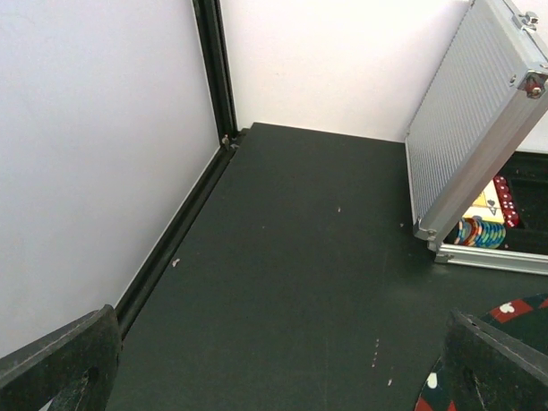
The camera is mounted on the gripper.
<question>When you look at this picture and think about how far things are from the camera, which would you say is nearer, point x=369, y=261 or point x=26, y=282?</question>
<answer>point x=26, y=282</answer>
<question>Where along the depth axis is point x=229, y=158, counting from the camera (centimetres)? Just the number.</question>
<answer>61.5</answer>
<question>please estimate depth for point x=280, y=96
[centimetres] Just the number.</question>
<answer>59.8</answer>
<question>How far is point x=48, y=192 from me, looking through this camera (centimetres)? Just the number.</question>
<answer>32.9</answer>
